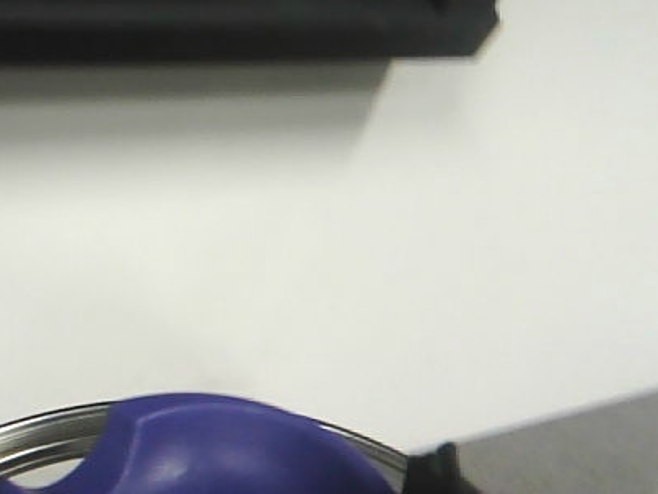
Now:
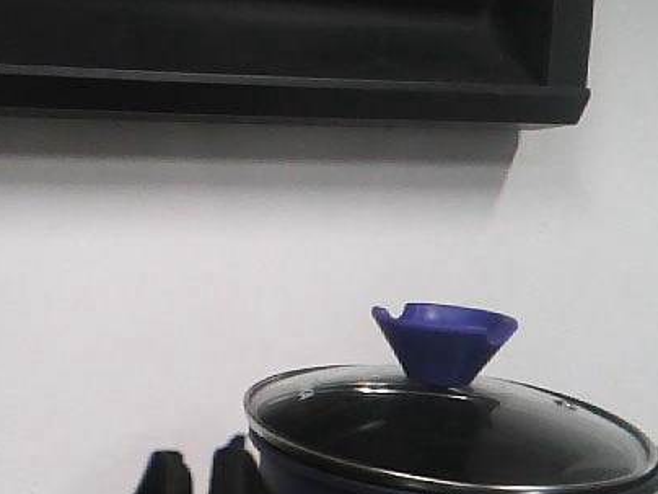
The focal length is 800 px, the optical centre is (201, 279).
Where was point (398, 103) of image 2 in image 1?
[234, 42]
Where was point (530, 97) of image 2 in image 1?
[419, 26]
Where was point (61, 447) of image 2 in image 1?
out of view
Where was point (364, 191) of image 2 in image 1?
[185, 142]
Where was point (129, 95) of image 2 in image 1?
out of view
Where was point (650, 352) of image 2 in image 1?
[511, 307]
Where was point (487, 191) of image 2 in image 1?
[348, 132]
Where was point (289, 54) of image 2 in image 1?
out of view
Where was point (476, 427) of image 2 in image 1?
out of view
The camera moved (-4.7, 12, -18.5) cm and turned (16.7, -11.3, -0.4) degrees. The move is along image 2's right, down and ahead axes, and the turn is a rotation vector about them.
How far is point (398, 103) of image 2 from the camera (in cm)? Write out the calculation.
In image 1: (234, 42)
Lens distortion: small
Corrected for the turn = (234, 42) rotated by (-16.7, 11.3, 0.4) degrees = (393, 280)
Shift in y = 280 - 103 = 177 px
Pixels from centre = 280 - 279 = 1 px
Depth = (focal length * move down - pixels from centre * move ahead) / shift = (800 * 12 - 1 * (-18.5)) / 177 = (9600 - (-18.5)) / 177 = 9618.5 / 177 = 54.3 cm
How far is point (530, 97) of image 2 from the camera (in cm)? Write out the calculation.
In image 1: (419, 26)
Lens distortion: small
Corrected for the turn = (419, 26) rotated by (-16.7, 11.3, 0.4) degrees = (587, 260)
Shift in y = 260 - 97 = 163 px
Pixels from centre = 260 - 279 = -19 px
Depth = (focal length * move down - pixels from centre * move ahead) / shift = (800 * 12 - (-19) * (-18.5)) / 163 = (9600 - 351.5) / 163 = 9248.5 / 163 = 56.7 cm
